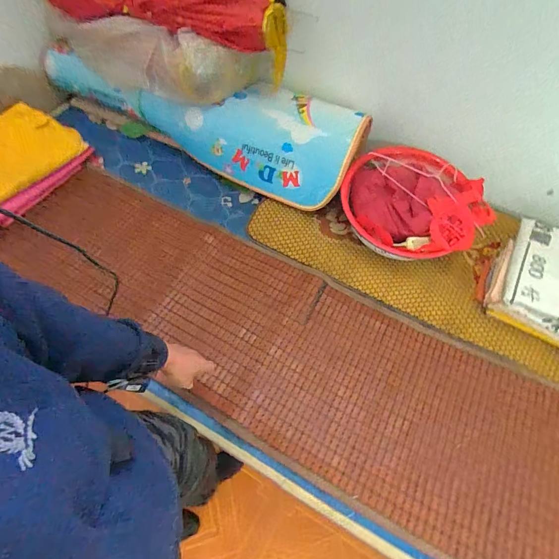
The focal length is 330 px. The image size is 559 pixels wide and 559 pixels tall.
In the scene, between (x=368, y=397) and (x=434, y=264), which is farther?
(x=434, y=264)

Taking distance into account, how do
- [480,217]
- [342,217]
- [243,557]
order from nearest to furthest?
[480,217] → [342,217] → [243,557]

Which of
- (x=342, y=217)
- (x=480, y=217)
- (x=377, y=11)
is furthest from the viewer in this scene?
(x=342, y=217)

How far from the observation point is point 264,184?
1068 mm

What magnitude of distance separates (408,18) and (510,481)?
3.645 feet

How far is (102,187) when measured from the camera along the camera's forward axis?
3.645 feet

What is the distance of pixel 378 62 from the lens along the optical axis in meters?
0.952

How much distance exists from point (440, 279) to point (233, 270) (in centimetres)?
60.9

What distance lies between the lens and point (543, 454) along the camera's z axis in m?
0.746

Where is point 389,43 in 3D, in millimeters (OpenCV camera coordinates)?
(296, -636, 895)

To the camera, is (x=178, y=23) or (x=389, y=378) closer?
(x=389, y=378)

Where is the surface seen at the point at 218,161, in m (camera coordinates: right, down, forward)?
(-0.203, -0.395, 1.107)

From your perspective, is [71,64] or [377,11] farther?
[71,64]

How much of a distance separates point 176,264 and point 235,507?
0.943 metres

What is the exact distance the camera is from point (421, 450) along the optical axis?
2.476ft

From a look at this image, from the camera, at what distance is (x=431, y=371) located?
847 millimetres

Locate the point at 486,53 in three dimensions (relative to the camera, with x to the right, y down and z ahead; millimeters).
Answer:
(628, -685, 1005)

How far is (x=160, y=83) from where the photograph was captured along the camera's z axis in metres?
1.019

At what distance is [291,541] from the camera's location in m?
1.181

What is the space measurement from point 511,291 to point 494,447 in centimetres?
36.7

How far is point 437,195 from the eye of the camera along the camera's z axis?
2.983ft

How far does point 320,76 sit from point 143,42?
513 mm

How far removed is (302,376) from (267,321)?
0.564 feet
